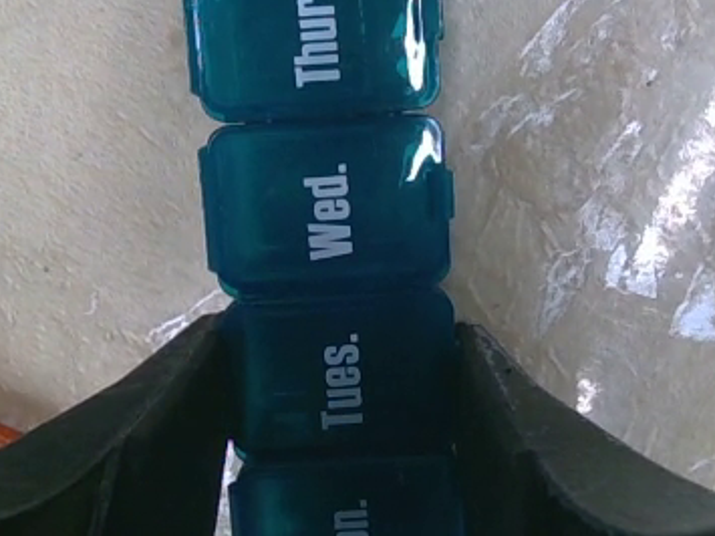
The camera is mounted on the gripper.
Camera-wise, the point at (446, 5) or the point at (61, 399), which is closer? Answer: The point at (446, 5).
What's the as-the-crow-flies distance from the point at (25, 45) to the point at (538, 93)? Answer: 10.1 cm.
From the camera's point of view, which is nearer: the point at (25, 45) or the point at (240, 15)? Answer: The point at (240, 15).
